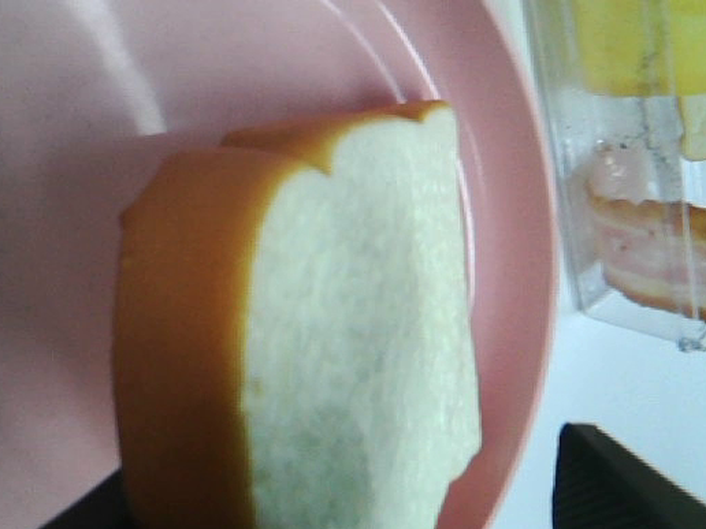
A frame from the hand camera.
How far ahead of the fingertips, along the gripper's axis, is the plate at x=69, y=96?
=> About 4.5 cm
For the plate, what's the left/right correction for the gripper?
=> 6.2 cm to the left
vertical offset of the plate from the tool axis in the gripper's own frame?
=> 6.2 cm up
